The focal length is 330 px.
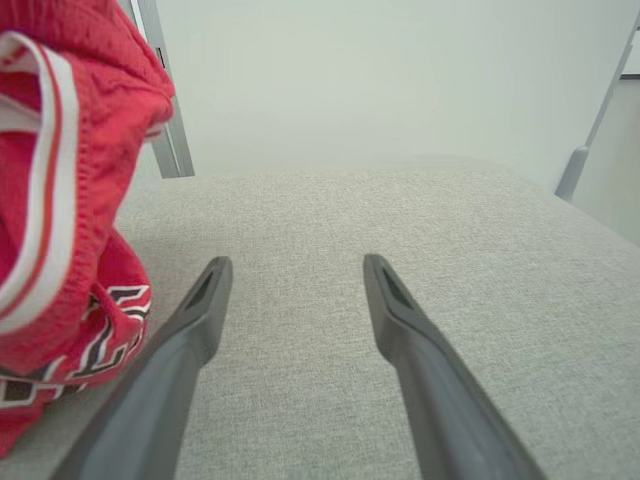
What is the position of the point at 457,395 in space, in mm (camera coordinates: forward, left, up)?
(64, -26, -29)

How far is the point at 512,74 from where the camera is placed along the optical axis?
2.388ft

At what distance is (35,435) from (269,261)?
0.599 ft

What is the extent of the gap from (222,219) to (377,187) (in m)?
0.181

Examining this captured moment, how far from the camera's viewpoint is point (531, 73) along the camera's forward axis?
0.734 metres

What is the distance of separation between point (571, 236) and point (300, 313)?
0.870ft

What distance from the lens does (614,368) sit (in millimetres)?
209

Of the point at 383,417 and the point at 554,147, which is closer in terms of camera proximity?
the point at 383,417

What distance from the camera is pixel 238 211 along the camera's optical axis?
335 millimetres

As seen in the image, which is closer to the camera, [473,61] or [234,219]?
[234,219]

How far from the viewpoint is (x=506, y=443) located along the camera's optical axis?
5.6 centimetres

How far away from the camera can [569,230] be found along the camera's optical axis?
329 mm

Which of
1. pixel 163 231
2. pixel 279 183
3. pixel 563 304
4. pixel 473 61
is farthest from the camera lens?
pixel 473 61

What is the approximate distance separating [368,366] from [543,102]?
837mm

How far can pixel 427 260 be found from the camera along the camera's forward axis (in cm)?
27.9

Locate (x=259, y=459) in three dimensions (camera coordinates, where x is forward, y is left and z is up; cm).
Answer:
(16.1, 3.0, -10.9)

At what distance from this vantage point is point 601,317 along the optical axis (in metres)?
0.240

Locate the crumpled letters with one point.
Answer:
(18, 393)
